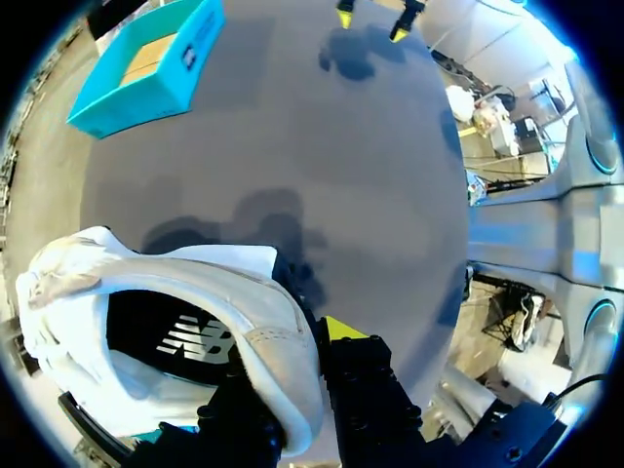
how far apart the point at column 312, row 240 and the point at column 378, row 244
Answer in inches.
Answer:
Approximately 4.8 in.
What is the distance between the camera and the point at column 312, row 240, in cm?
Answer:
Depth: 34.6 cm.
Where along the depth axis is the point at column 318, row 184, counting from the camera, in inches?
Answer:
13.5 in, roughly.
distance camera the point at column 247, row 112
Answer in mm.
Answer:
I'd estimate 320 mm.
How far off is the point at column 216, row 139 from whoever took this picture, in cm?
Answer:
31.5 cm, roughly.
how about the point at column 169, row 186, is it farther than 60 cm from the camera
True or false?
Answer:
false
